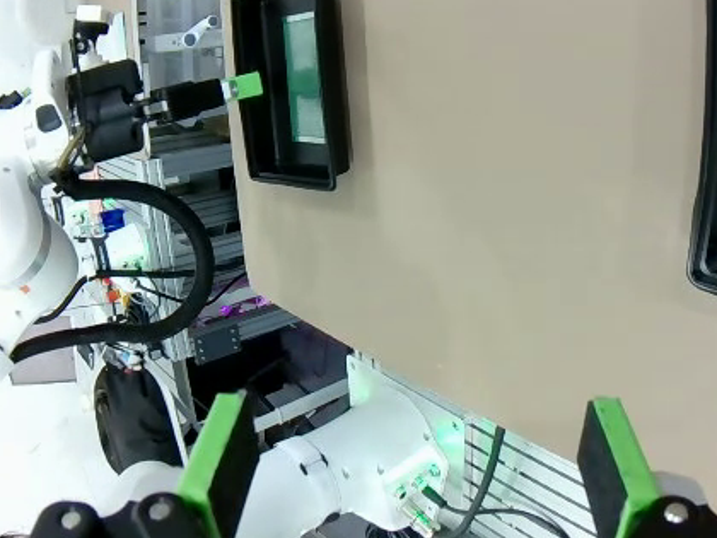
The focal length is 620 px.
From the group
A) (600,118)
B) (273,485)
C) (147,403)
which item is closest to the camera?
(600,118)

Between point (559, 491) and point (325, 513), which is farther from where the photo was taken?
point (325, 513)

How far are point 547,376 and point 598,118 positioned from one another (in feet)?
0.60

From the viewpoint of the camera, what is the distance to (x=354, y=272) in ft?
1.88

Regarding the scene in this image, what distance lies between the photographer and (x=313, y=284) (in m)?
0.65

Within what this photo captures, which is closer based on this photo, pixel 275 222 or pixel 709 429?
pixel 709 429

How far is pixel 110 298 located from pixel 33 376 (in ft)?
3.59

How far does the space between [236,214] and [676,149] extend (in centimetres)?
207.6

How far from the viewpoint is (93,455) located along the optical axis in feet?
9.16

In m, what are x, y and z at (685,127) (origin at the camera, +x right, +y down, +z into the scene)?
(0.171, -0.074, 0.282)

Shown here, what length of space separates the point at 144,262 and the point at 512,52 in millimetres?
1489

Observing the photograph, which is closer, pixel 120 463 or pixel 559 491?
pixel 559 491

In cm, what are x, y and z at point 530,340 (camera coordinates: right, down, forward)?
(11.9, 5.1, 41.4)

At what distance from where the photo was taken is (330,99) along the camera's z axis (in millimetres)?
489

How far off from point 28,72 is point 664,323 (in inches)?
121.61

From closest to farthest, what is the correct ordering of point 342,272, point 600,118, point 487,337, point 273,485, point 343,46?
point 600,118 → point 487,337 → point 343,46 → point 342,272 → point 273,485

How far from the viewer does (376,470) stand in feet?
2.37

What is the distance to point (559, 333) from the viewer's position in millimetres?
391

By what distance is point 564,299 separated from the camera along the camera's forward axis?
380 millimetres

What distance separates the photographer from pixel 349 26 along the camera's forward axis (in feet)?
1.60

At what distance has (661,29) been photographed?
0.28m

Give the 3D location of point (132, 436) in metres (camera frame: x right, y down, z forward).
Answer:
(-0.676, 0.499, 1.694)

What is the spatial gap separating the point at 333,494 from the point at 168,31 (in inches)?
59.96
